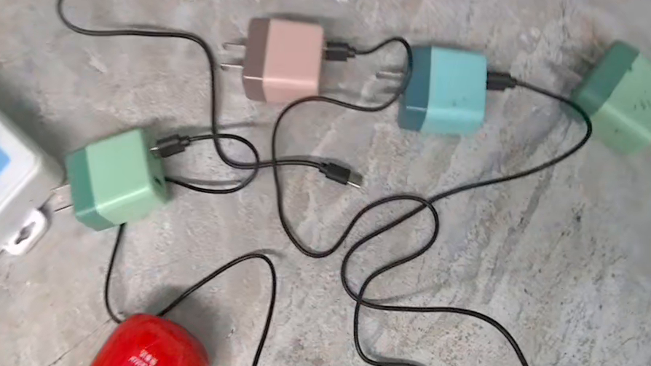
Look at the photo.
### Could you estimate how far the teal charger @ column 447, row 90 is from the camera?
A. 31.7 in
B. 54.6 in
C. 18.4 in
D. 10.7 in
D.

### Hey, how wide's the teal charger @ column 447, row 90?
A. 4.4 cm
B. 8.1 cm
A.

